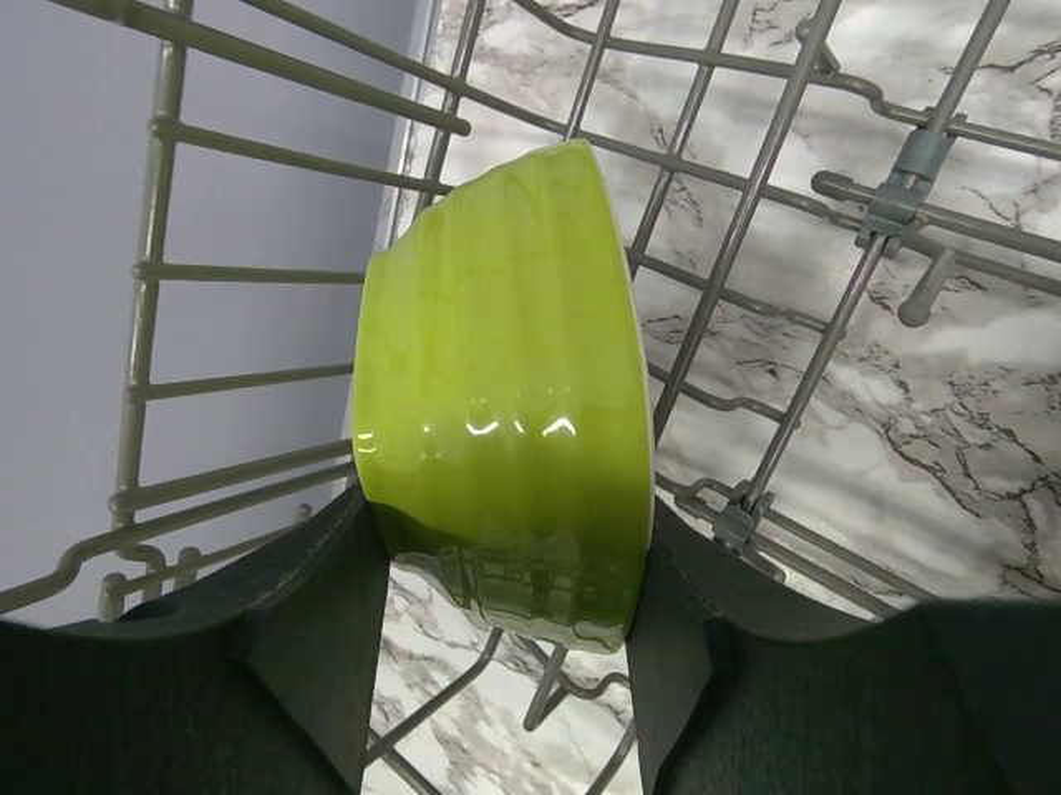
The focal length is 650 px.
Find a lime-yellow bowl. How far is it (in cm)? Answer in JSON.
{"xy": [503, 438], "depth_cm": 10.5}
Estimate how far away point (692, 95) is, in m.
0.216
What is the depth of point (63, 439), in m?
0.256
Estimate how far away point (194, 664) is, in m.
0.061
